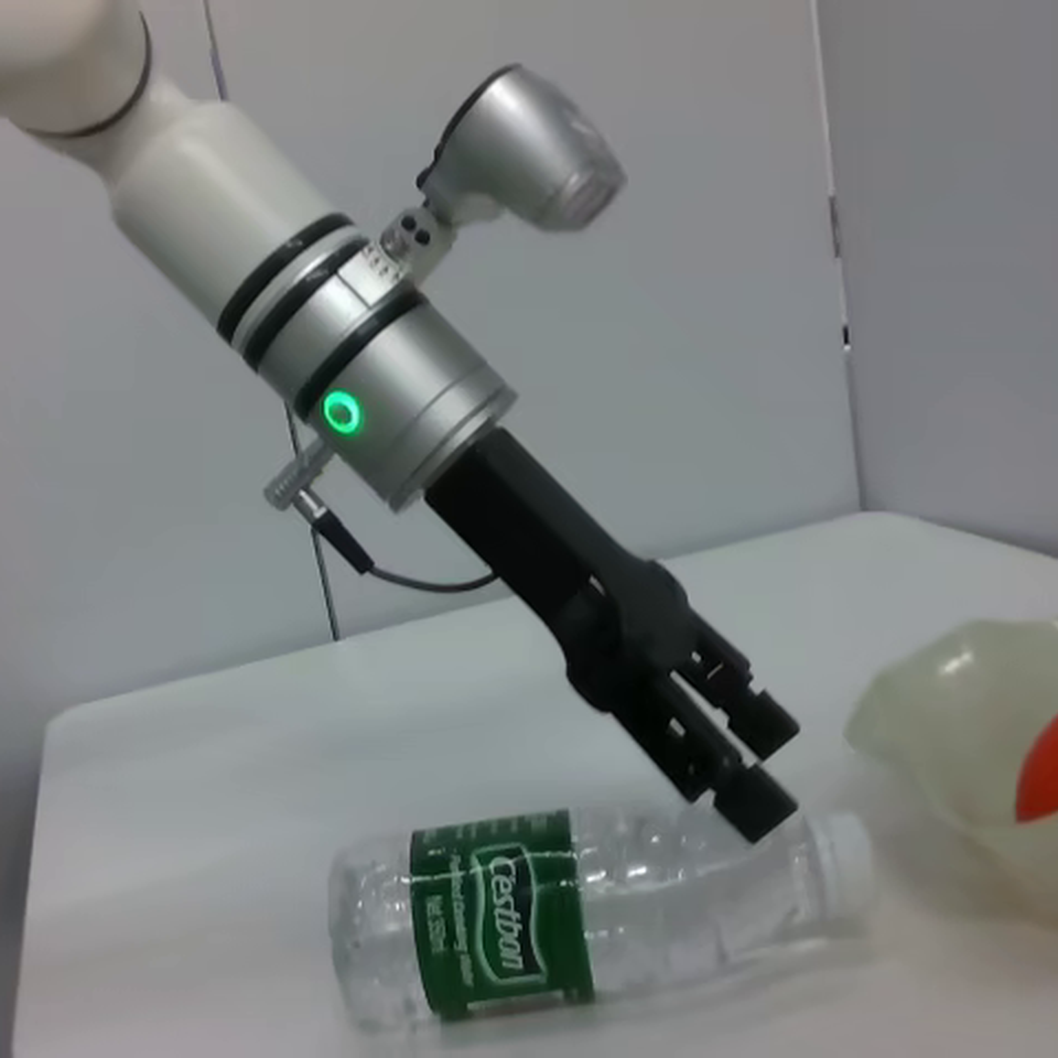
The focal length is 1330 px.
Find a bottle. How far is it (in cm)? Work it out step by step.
Pixel: (587, 904)
Edges: (330, 939), (872, 867)
Size in the image = sqrt((872 - 330)^2 + (939 - 867)^2) = 547 px
True size ≈ 18.2 cm
Depth = focal length * true size / size in the image = 1330 * 18.2 / 547 = 44.3 cm
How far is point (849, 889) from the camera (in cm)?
44.3
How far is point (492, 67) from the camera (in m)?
0.853
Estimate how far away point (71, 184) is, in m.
0.793
